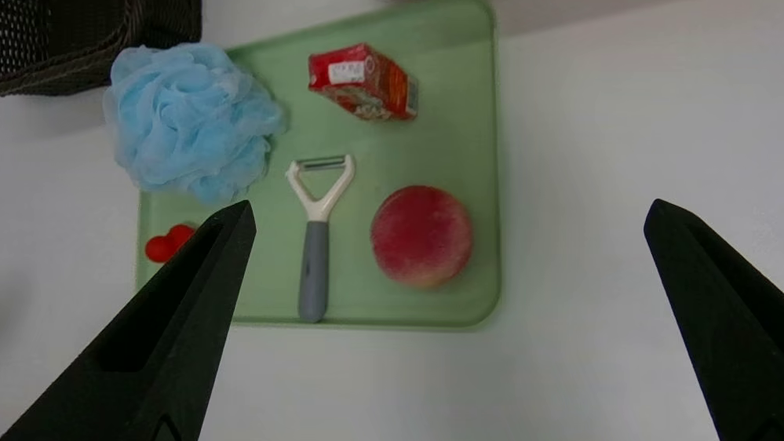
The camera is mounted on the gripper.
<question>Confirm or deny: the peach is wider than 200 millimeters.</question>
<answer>No</answer>
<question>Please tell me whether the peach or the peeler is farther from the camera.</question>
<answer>peeler</answer>
